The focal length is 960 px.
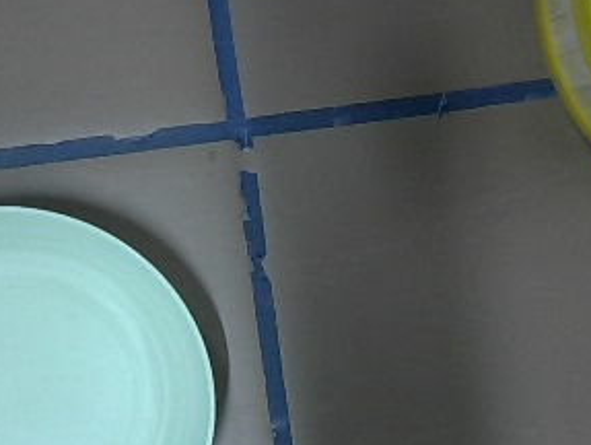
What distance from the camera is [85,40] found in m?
0.482

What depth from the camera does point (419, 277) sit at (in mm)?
500

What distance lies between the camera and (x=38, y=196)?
0.490 meters

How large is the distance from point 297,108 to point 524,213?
0.423ft

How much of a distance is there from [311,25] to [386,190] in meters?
0.090

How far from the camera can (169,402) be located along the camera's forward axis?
0.487 metres

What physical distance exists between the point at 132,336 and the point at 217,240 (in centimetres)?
6.5

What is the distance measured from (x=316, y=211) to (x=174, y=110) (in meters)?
0.087

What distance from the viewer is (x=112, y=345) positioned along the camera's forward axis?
1.600 feet

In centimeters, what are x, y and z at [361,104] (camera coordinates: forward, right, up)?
(49.0, 3.3, 6.0)

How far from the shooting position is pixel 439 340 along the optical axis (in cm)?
50.3

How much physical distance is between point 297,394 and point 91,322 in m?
0.112

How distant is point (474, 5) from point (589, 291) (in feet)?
0.525

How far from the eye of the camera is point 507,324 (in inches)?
19.81

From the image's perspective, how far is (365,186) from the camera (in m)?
0.494

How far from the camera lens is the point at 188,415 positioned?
1.589 ft

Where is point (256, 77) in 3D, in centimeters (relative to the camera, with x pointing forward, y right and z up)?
(48.7, -1.9, 7.2)

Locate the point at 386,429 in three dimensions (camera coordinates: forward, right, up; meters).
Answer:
(0.508, 0.048, -0.110)
